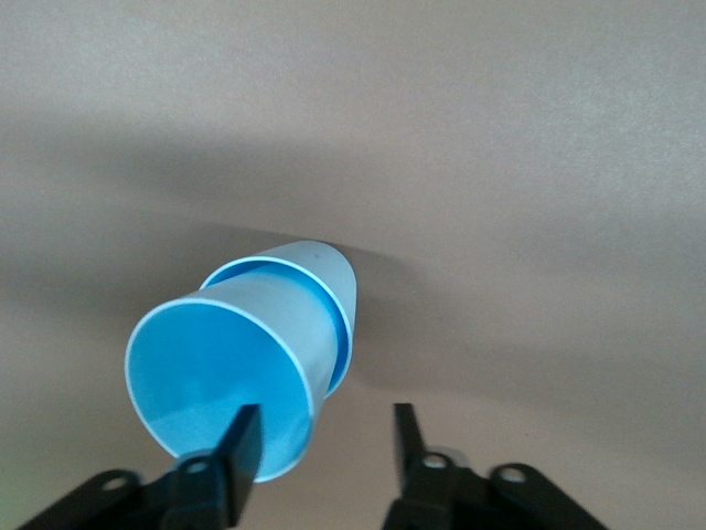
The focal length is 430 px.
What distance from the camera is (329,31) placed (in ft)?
0.750

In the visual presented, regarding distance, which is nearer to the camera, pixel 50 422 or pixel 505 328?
pixel 505 328

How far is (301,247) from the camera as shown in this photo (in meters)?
0.231

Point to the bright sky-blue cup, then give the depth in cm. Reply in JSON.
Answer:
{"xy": [222, 370], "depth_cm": 19.0}

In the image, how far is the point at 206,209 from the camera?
10.54 inches

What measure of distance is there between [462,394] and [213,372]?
16.2cm

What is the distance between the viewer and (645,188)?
0.225 meters

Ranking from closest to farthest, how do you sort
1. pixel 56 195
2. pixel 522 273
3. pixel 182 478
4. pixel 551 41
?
pixel 182 478
pixel 551 41
pixel 522 273
pixel 56 195

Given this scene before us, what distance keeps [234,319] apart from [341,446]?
14.6cm

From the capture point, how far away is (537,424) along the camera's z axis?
0.892 ft

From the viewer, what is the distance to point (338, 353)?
18.7cm

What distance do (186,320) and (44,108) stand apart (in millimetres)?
196

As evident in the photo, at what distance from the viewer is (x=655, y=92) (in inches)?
8.37

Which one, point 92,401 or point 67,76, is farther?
point 92,401

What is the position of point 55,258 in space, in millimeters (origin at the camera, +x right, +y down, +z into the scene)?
(-210, -5, 296)

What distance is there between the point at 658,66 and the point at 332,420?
0.278 m

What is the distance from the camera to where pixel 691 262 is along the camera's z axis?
231 mm

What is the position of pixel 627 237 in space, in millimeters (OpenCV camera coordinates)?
(149, -16, 233)
